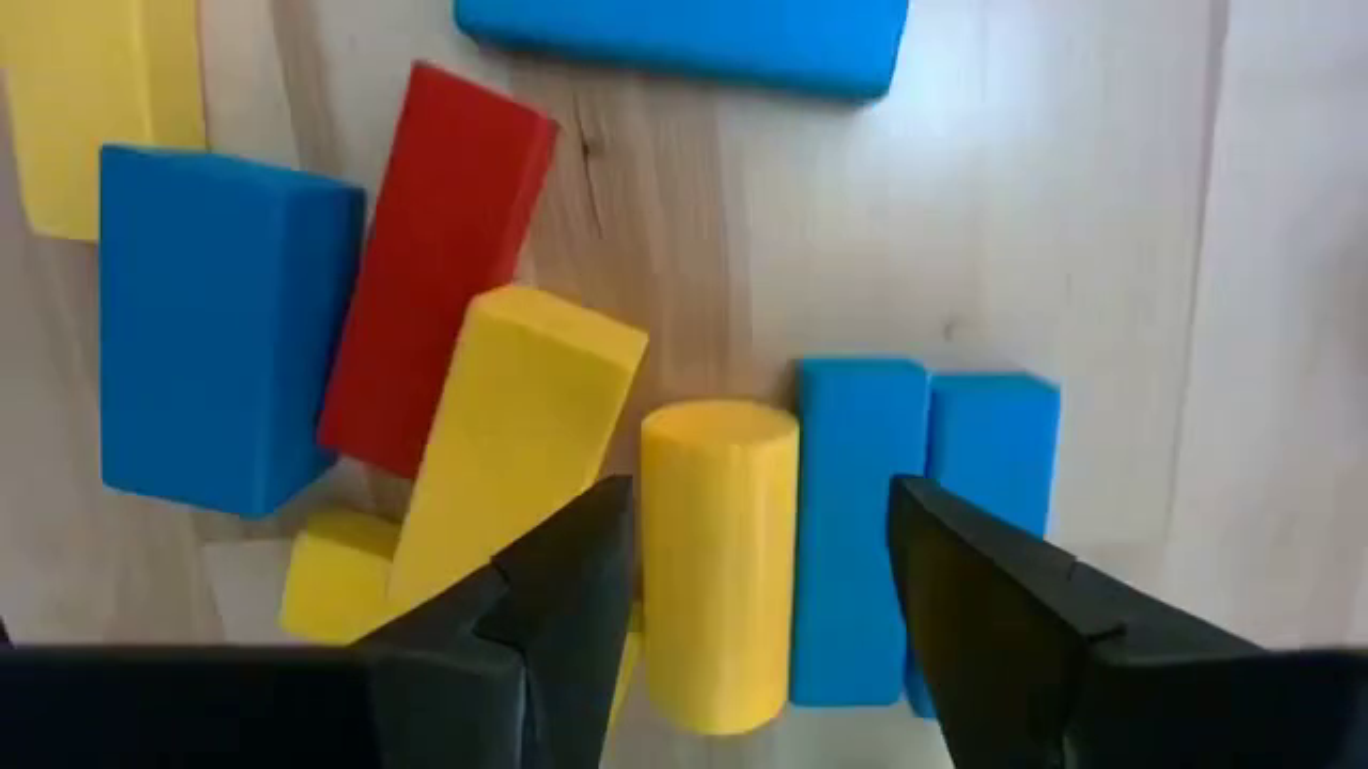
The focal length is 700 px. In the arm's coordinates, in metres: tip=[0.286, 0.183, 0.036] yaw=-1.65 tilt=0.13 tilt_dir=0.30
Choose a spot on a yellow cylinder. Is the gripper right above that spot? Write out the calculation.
Yellow cylinder: pixel (719, 445)
Going straight down, the gripper lands at: (759, 479)
Gap right in the image ≈ -0.007 m
Gap up in the image ≈ 0.007 m
Image right, in the arm's axes = (cos(yaw), sin(yaw)) = (cos(-1.65), sin(-1.65)) = (-0.079, -0.997)
Image up, in the arm's axes = (-sin(yaw), cos(yaw)) = (0.997, -0.079)
Move = gap right × image right + gap up × image up = -0.007 × (-0.079, -0.997) + 0.007 × (0.997, -0.079) = (0.008, 0.006) m
New position = tip + move = (0.286, 0.183) + (0.008, 0.006) = (0.294, 0.189) m
Distance to move = √(0.008² + 0.006²) = 0.010 m
Lined up (within 0.02 m)? 0.010 < 0.02, so yes
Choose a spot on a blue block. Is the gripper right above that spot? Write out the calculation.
Blue block: pixel (229, 233)
Going straight down, the gripper lands at: (759, 479)
Gap right in the image ≈ -0.086 m
Gap up in the image ≈ 0.042 m
Image right, in the arm's axes = (cos(yaw), sin(yaw)) = (cos(-1.65), sin(-1.65)) = (-0.079, -0.997)
Image up, in the arm's axes = (-sin(yaw), cos(yaw)) = (0.997, -0.079)
Move = gap right × image right + gap up × image up = -0.086 × (-0.079, -0.997) + 0.042 × (0.997, -0.079) = (0.049, 0.082) m
New position = tip + move = (0.286, 0.183) + (0.049, 0.082) = (0.335, 0.265) m
Distance to move = √(0.049² + 0.082²) = 0.096 m
Lined up (within 0.02 m)? 0.096 ≥ 0.02, so no
